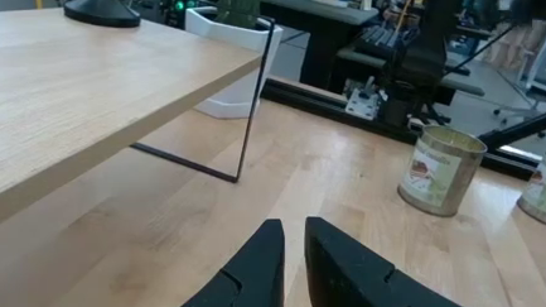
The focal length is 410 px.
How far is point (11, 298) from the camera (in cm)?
26.6
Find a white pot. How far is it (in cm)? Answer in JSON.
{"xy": [228, 105], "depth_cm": 61.9}
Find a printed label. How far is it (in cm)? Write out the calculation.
Location: (430, 174)
Edge pixels: (419, 198), (439, 152)
Apparent size = √((439 - 419)² + (198 - 152)²) = 50 px
Real size ≈ 6.1 cm
Distance from the camera = focal length × real size / apparent size = 410 × 6.1 / 50 = 50.0 cm
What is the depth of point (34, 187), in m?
0.145
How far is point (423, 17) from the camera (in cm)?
62.5
